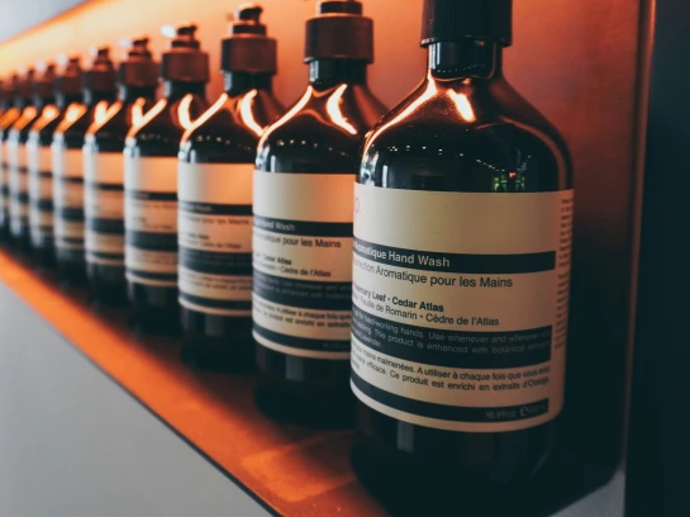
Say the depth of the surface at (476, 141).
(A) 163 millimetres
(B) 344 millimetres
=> B
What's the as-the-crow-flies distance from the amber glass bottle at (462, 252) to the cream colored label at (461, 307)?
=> 19 millimetres
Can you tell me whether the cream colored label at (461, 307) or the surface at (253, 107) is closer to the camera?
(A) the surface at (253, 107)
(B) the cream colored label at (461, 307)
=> B
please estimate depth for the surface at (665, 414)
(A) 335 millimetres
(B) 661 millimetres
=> A
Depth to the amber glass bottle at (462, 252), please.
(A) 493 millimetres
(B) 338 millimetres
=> B
